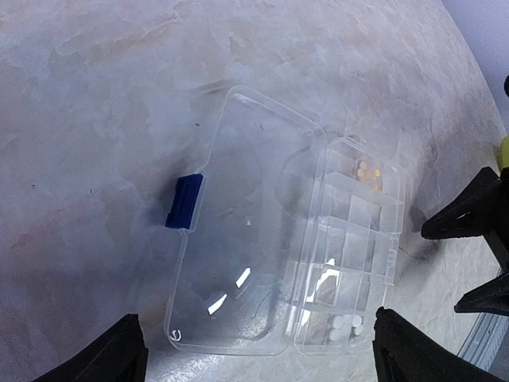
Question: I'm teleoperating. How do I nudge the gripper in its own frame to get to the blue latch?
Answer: 32 millimeters left; 33 millimeters up; 52 millimeters forward

